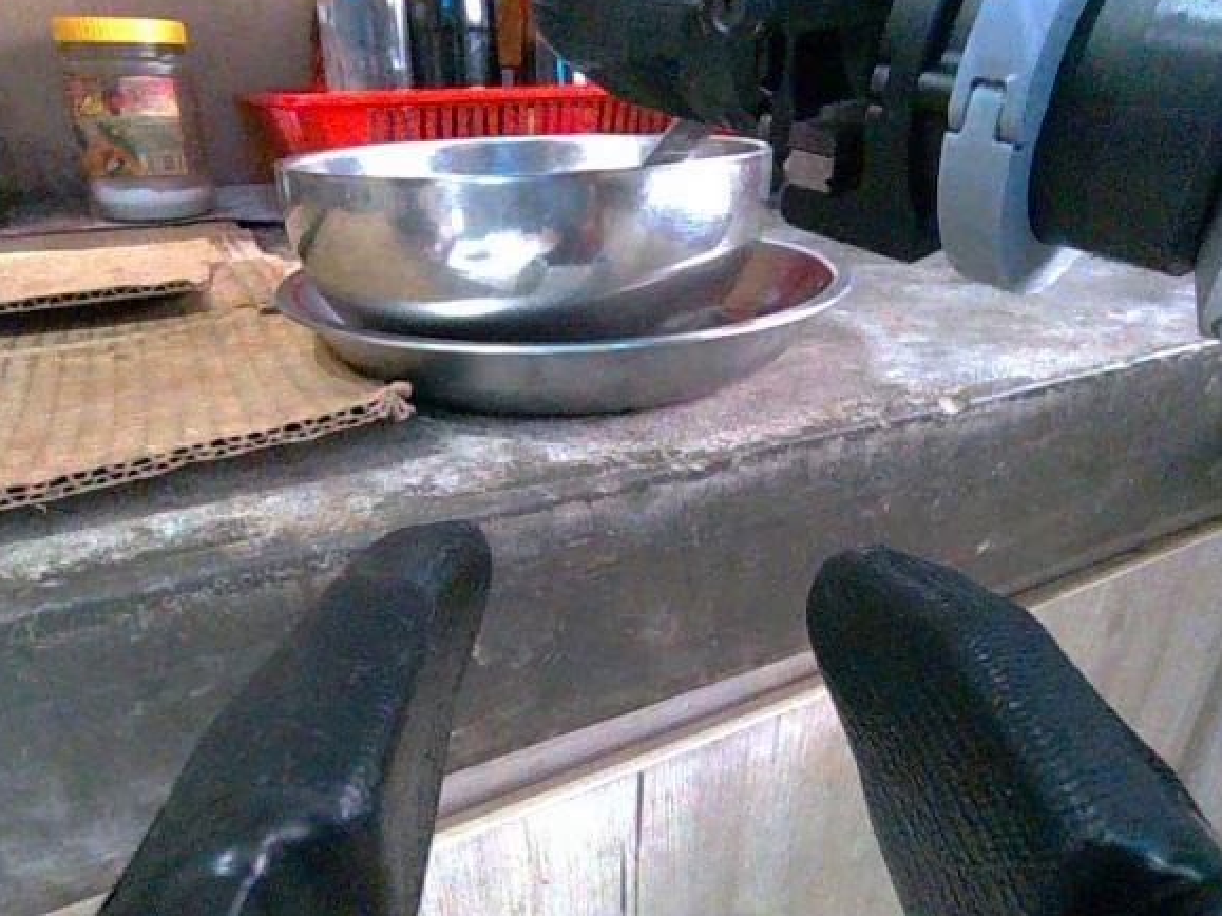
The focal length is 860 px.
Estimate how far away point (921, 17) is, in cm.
12.3
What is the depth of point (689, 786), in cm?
25.9
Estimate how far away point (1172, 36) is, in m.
0.10
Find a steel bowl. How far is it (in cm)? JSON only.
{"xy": [471, 237], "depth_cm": 20.3}
